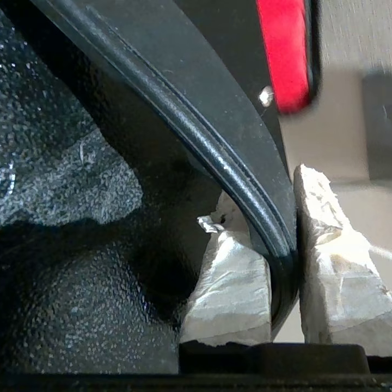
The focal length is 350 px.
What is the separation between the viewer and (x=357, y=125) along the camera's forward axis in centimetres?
30.8

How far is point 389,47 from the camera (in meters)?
0.23

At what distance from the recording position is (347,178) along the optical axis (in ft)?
1.27

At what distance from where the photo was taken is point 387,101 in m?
0.27

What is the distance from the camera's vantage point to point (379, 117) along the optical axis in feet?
0.93

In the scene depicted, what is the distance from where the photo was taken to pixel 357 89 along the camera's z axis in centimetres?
27.3

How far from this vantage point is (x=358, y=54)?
246mm
